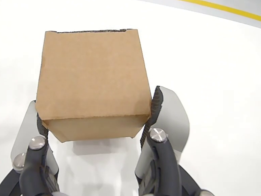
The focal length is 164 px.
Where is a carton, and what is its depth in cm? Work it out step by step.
Pixel: (93, 76)
Edge pixels: (37, 87), (148, 84)
Size in pixels = √((148 − 37)² + (87 − 84)²) = 111 px
True size ≈ 8.3 cm
Depth = focal length × true size / size in pixels = 164 × 8.3 / 111 = 12.3 cm
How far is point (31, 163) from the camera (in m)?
0.08
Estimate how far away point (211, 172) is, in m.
0.18
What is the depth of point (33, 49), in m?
0.31
